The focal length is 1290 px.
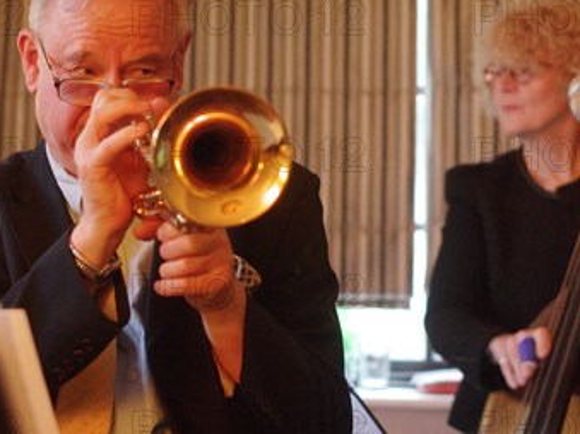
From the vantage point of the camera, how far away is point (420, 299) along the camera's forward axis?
13.4 feet

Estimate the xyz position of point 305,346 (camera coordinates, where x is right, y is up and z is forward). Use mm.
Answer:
(23, -196, 1962)

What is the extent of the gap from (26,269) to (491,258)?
4.93 ft

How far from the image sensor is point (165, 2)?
191cm

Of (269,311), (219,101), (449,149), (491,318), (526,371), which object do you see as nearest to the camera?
(219,101)

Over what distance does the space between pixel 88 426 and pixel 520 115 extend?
1.66 metres

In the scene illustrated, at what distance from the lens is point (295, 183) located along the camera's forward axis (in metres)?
2.01

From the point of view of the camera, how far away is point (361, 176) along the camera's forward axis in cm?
404

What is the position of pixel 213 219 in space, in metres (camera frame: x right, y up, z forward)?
(-0.09, 0.00, 1.57)

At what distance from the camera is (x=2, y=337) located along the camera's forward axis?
1.22m

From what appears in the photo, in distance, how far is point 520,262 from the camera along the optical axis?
3082 millimetres

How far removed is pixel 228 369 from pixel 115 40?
0.49 metres

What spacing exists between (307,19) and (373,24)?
0.70 feet

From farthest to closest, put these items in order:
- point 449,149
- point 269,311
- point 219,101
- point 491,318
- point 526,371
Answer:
point 449,149
point 491,318
point 526,371
point 269,311
point 219,101

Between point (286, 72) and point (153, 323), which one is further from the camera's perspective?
point (286, 72)

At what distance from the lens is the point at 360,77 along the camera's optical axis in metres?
4.08

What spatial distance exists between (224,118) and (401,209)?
8.07 feet

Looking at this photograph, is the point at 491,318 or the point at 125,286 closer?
the point at 125,286

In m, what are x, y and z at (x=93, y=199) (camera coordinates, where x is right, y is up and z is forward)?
(-0.26, 0.02, 1.67)

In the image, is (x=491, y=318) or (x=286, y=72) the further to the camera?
(x=286, y=72)

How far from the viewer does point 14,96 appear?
4.23 m

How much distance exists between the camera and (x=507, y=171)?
319 cm

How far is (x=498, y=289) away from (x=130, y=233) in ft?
4.35
